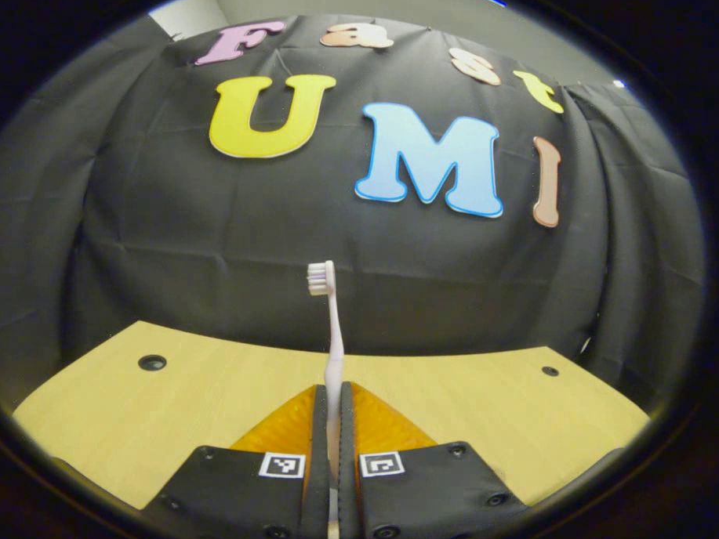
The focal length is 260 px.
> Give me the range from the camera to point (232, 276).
Depth: 48.3 centimeters.
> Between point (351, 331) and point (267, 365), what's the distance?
That's roughly 20.7 centimeters.
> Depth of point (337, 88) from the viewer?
Around 42.3 centimeters.
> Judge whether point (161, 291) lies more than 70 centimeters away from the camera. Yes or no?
no
